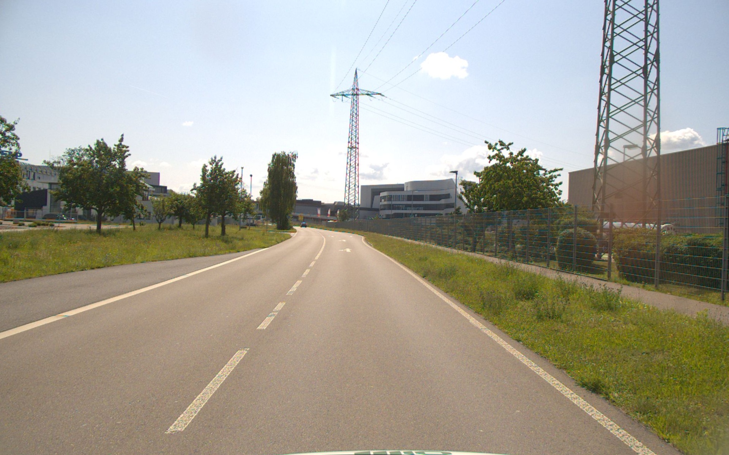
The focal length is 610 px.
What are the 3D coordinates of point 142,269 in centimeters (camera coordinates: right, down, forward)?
(-741, 143, 1991)

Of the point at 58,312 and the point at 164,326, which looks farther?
the point at 58,312

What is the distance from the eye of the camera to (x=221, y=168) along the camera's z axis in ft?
151

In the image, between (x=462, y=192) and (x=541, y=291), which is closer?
(x=541, y=291)

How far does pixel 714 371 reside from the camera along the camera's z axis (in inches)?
241

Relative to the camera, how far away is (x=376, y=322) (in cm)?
968

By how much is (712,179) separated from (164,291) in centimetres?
5781

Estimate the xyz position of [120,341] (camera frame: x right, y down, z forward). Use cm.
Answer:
(-325, 146, 799)

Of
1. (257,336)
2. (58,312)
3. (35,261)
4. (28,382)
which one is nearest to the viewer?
(28,382)

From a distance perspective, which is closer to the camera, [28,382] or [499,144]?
[28,382]

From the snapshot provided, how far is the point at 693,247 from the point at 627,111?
2098 cm

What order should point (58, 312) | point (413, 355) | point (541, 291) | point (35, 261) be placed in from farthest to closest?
point (35, 261), point (541, 291), point (58, 312), point (413, 355)

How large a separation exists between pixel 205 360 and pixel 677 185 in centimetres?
6558

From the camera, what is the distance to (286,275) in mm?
18292

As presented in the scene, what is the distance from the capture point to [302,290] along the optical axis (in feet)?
47.2

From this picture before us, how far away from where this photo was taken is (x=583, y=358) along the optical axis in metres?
6.52

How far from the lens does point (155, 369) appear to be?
6446mm

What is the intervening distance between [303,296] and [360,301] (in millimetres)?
1398

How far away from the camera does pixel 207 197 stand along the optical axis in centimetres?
4434

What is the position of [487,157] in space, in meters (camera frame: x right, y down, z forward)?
(6.46, -3.48, 33.94)

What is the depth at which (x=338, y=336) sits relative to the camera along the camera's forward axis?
333 inches

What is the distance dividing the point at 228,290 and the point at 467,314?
611 cm

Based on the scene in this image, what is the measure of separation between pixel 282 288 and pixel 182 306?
12.3ft
